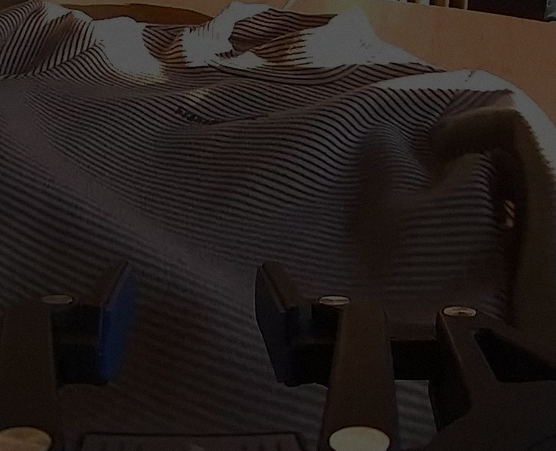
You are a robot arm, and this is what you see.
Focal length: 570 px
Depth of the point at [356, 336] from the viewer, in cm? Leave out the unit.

8.9

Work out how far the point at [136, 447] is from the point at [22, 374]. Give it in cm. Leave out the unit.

2.3

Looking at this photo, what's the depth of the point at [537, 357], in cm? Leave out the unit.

8.2

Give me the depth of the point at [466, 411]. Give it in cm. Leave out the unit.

7.0

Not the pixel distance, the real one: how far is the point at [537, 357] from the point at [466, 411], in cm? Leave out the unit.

2.1

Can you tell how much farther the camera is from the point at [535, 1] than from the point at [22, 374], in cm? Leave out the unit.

118.1

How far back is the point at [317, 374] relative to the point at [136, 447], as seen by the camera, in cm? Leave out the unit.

4.6

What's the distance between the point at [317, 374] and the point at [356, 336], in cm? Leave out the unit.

1.9

